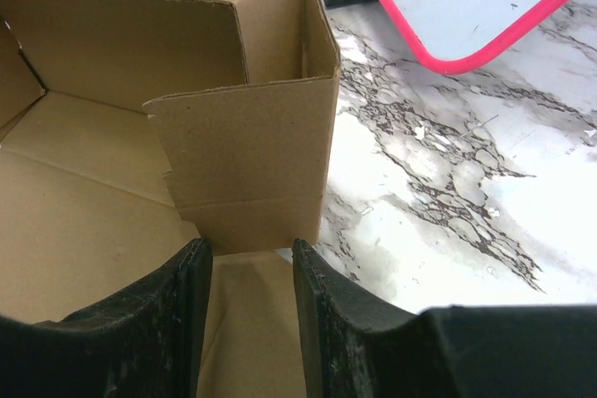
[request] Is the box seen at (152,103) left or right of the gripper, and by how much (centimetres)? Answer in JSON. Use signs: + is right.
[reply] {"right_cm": -2.3}
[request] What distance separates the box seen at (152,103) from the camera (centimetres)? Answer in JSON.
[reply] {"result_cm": 9.1}
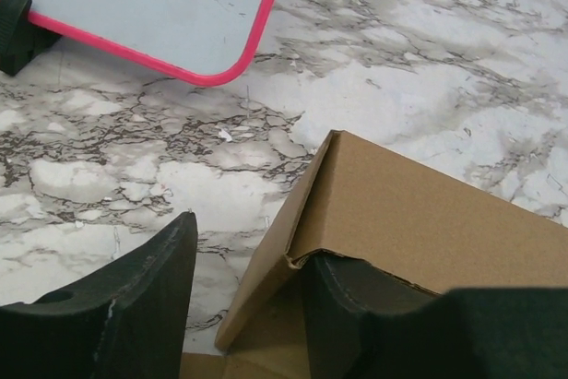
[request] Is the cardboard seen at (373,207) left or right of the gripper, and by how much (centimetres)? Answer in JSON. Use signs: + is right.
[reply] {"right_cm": 3.8}
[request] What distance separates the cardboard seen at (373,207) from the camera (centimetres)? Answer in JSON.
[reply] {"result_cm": 11.4}
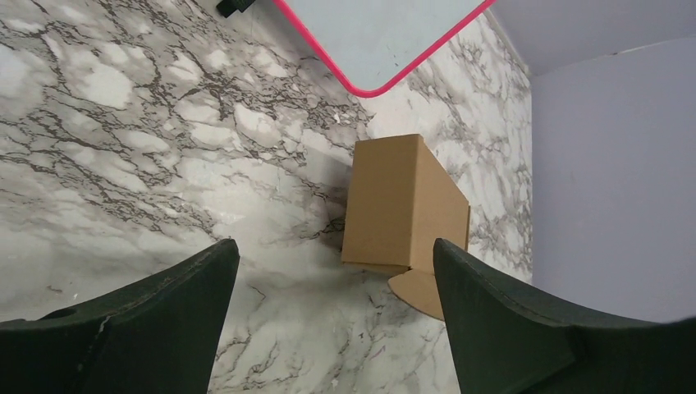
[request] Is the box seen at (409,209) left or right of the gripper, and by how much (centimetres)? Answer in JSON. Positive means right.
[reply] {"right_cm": 4.6}
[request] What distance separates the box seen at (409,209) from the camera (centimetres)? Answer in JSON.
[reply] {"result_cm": 23.0}
